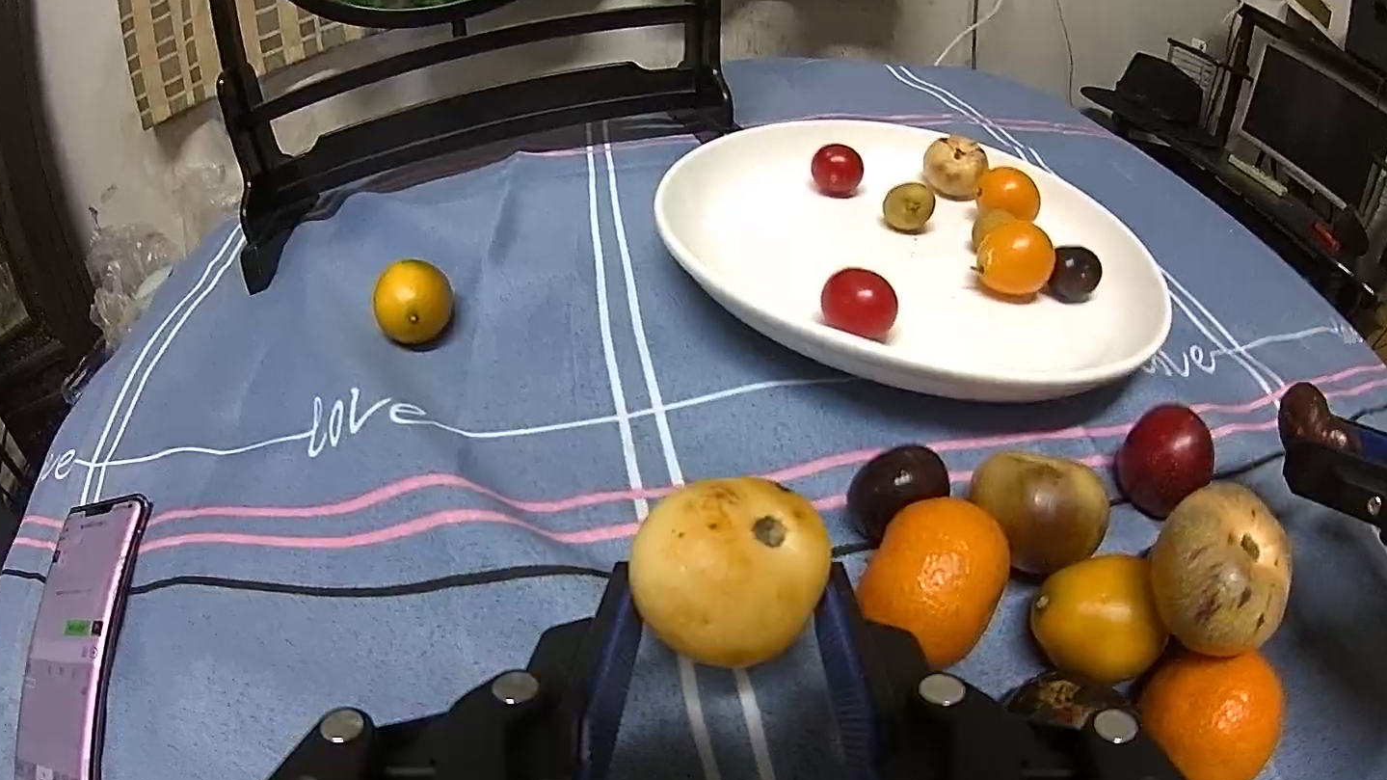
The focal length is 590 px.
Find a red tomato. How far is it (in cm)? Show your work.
Location: (857, 299)
Opposite edges: (822, 291), (897, 313)
Apparent span = √((897 − 822)² + (313 − 291)²) = 78 px
Physical span ≈ 2.9 cm
Depth = focal length × physical span ÷ apparent span = 590 × 2.9 ÷ 78 = 21.9 cm
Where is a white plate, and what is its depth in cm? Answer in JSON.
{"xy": [744, 221], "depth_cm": 29.4}
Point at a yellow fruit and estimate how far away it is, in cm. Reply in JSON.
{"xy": [413, 294], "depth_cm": 22.6}
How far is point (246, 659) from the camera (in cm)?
13.3
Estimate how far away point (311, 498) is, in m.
0.18
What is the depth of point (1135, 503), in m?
0.17
